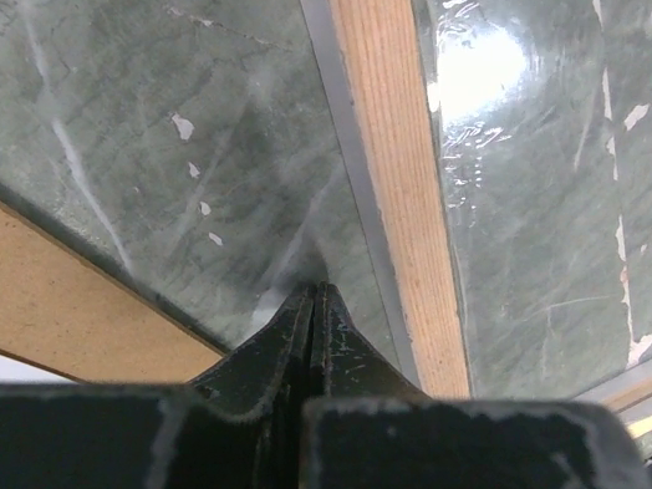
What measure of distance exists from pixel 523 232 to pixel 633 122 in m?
0.045

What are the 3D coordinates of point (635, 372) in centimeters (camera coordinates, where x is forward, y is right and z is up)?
(24.2, 14.1, -5.9)

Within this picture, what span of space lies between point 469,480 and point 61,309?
0.117 m

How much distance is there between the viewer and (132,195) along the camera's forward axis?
119mm

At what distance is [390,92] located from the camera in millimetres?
124

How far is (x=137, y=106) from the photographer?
109mm

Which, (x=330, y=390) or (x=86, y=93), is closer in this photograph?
(x=330, y=390)

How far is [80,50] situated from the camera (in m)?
0.099

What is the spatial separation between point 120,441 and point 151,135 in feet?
0.298

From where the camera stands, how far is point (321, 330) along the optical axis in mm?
105

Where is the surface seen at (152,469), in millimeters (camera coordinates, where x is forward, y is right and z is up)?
(32, -10, -13)

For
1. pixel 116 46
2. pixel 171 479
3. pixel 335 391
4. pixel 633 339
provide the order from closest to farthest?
pixel 171 479 → pixel 335 391 → pixel 116 46 → pixel 633 339

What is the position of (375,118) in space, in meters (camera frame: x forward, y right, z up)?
(0.127, 0.012, 0.030)

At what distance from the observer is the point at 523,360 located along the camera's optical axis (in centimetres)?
21.0

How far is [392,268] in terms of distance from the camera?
15.7 centimetres

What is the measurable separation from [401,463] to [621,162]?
0.535 feet

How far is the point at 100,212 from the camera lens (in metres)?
0.119

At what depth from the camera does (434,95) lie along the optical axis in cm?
12.9

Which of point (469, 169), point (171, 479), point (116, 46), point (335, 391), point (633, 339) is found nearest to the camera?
point (171, 479)

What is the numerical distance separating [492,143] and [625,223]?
7.2 cm

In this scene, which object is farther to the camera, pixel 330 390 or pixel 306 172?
pixel 306 172

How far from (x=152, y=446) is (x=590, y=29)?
0.142 metres

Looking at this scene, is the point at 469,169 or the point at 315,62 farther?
the point at 469,169
